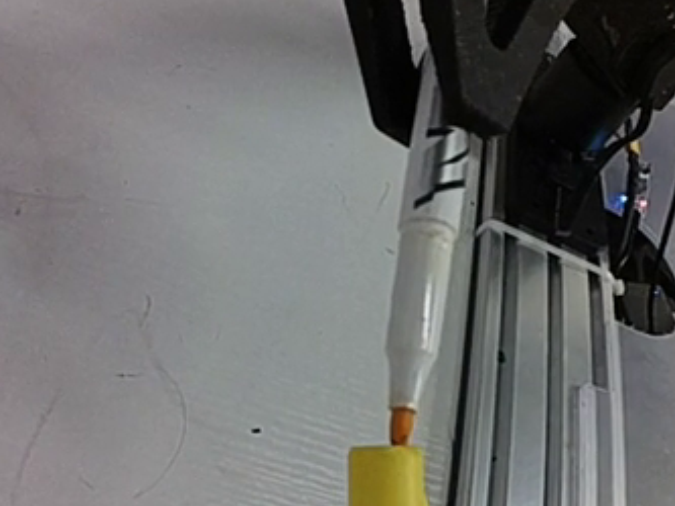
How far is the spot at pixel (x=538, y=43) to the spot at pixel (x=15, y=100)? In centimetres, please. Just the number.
28.2
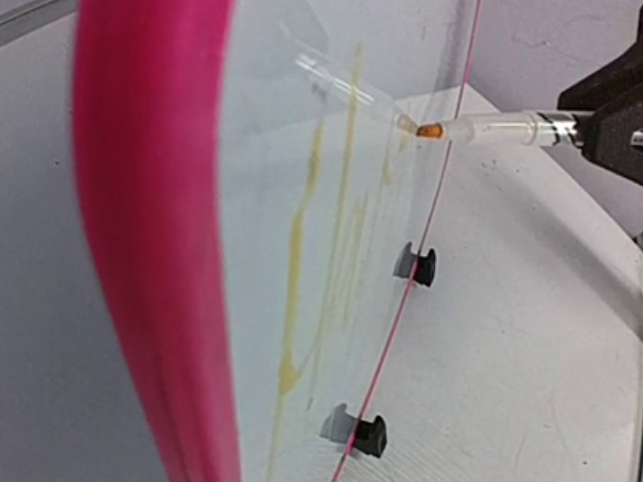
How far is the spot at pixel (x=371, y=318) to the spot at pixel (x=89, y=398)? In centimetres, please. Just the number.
20.4
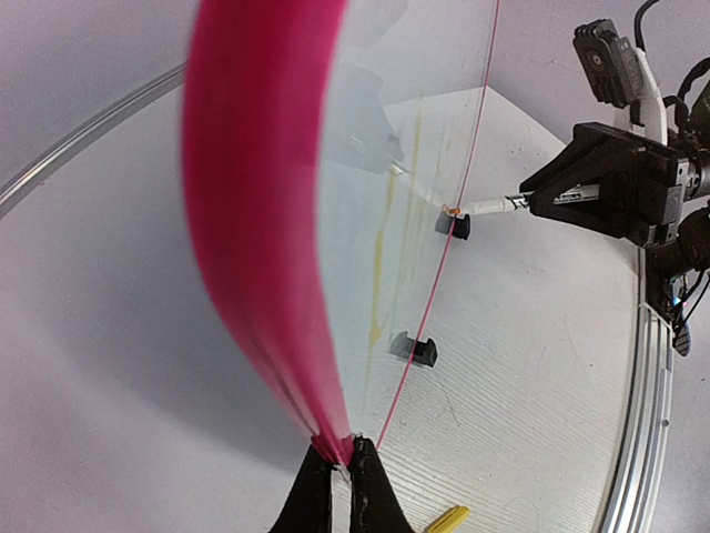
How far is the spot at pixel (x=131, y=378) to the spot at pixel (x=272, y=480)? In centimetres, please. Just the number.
13.3
